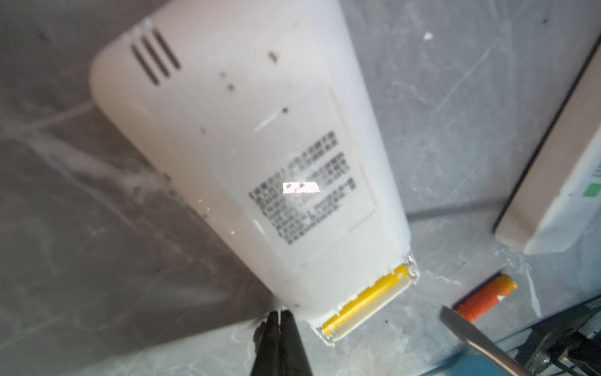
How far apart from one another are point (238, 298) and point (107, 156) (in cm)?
6.5

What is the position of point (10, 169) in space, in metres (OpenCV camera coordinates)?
(-0.068, -0.004, 0.050)

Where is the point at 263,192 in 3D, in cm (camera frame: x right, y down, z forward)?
(-1.0, 0.1, 6.1)

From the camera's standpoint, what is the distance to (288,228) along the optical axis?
0.226ft

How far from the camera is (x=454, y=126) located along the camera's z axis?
0.335 feet

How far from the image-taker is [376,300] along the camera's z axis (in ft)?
0.34

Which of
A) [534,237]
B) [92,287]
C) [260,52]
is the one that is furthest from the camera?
[534,237]

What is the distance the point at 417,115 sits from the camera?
92 millimetres

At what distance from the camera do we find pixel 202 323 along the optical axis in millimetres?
90

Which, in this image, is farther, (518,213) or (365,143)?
(518,213)

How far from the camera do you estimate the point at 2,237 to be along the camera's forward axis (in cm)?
5.4

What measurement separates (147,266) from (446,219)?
0.13 metres

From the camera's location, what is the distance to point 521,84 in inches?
4.23

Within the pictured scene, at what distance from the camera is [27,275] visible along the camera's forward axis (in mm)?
60

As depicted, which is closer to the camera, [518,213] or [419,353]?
[518,213]

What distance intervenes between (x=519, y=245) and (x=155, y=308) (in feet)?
0.58

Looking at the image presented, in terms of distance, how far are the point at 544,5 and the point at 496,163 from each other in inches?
2.30

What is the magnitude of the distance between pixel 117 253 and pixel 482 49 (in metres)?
0.14

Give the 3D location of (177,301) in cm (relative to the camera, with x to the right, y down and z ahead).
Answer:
(-4.4, 3.8, 8.2)

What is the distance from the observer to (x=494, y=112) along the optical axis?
10.8 cm

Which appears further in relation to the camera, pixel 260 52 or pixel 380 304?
pixel 380 304

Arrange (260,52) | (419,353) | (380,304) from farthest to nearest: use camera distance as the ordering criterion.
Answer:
(419,353), (380,304), (260,52)

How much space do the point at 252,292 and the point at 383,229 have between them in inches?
2.15
